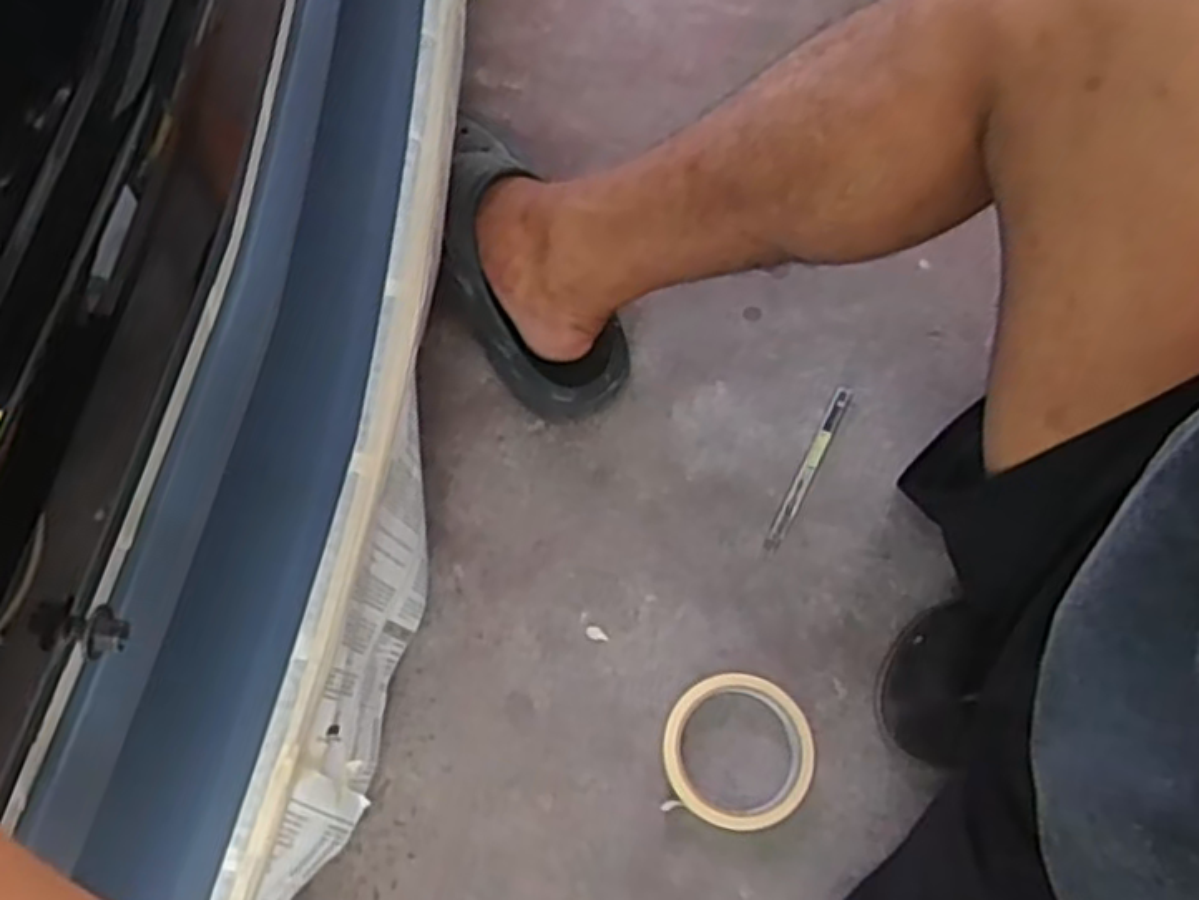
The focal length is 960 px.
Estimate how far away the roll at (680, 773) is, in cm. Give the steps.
Opposite edges: (738, 672), (738, 833)
True size across the view ≈ 10.6 cm
Size in pixels = 833 - 672 = 161 px
Depth = focal length · true size / size in pixels = 960 · 10.6 / 161 = 63.2 cm
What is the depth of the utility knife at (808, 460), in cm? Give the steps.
Opposite edges: (846, 389), (768, 550)
True size across the view ≈ 13.2 cm
Size in pixels = √((846 - 768)² + (550 - 389)²) = 179 px
Depth = focal length · true size / size in pixels = 960 · 13.2 / 179 = 70.8 cm
